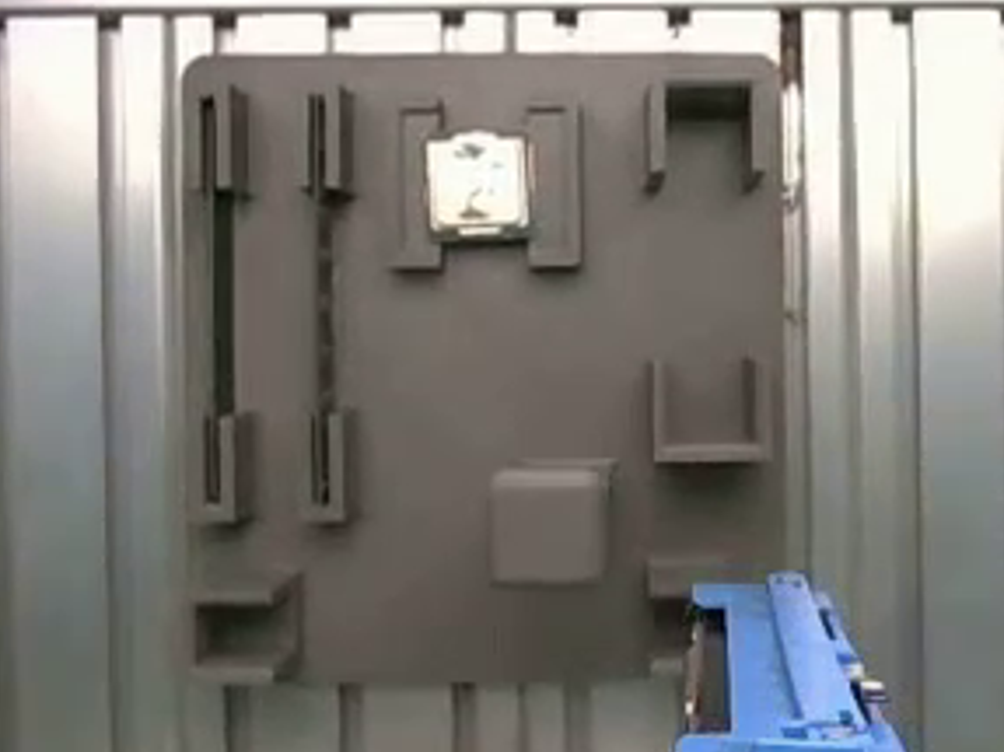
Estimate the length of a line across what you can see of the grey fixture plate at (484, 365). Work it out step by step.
True size ≈ 22.0 cm
Edges: (482, 54), (482, 687)
Size in the image = 687 - 54 = 633 px
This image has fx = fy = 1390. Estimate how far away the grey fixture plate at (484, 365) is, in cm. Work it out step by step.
Distance = focal length * true size / size in the image = 1390 * 22.0 / 633 = 48.3 cm
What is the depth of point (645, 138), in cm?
48.1
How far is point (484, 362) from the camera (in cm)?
47.9
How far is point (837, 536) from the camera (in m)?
0.497
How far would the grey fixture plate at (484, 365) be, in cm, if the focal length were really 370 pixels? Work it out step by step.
Distance = focal length * true size / size in the image = 370 * 22.0 / 633 = 12.9 cm
